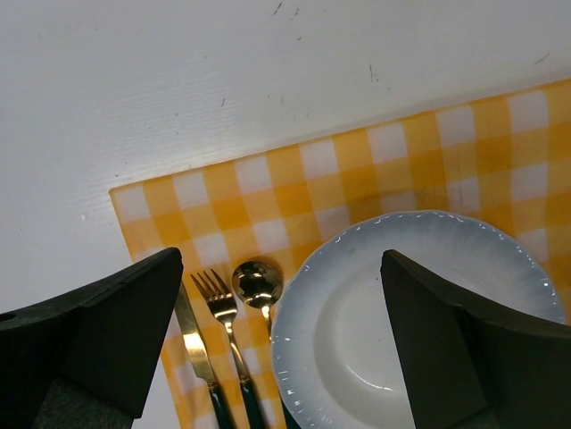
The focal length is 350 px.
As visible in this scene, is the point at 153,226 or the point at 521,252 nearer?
the point at 521,252

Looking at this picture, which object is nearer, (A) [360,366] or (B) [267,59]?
(B) [267,59]

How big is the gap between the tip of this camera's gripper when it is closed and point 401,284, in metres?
0.053

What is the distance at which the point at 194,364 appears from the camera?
0.302 m

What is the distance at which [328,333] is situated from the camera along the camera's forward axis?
276mm

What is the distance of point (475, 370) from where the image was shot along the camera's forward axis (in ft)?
0.227

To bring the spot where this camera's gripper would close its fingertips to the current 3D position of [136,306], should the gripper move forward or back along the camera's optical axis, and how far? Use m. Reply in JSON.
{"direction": "back", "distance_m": 0.039}

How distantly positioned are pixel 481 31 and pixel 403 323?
0.238m

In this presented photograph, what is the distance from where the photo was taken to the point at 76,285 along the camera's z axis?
1.007 feet

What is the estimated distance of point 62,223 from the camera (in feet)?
0.981

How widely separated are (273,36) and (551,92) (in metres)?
0.201

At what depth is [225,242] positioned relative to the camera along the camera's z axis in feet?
0.924

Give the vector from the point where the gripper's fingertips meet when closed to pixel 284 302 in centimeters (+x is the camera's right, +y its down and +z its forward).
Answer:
(-0.1, 4.6, 10.4)

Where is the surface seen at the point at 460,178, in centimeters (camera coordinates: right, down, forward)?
(12.3, -2.5, 25.5)

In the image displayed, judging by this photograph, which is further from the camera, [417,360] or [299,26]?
[299,26]

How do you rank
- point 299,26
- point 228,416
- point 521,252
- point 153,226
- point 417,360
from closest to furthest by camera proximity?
point 417,360, point 521,252, point 299,26, point 153,226, point 228,416

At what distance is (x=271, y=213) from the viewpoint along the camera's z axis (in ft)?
0.895

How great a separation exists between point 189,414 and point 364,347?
0.167 meters

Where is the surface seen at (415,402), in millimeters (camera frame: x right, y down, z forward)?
(38, 59, 107)

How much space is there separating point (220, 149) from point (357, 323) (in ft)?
0.581

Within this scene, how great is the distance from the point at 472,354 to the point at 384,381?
0.248 meters

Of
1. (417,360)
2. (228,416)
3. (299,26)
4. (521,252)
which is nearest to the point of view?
(417,360)

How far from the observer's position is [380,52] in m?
0.260

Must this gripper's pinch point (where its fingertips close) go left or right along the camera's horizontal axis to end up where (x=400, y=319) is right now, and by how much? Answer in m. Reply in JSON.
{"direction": "right", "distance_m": 0.043}

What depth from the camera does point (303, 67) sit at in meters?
0.266

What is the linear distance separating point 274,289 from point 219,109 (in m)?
0.146

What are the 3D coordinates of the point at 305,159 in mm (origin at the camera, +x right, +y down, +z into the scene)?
(9, -39, 259)
